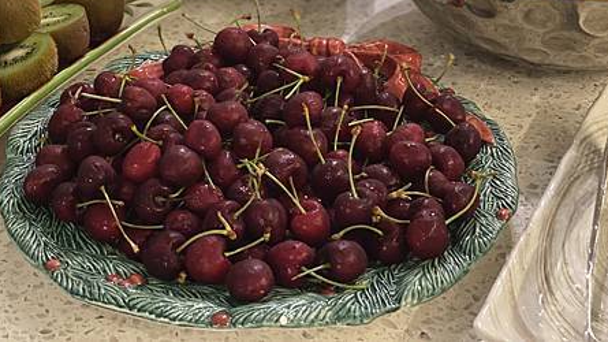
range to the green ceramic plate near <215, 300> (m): 0.84
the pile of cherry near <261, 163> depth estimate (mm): 876
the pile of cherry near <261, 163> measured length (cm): 26
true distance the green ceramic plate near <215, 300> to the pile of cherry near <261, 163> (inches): 3
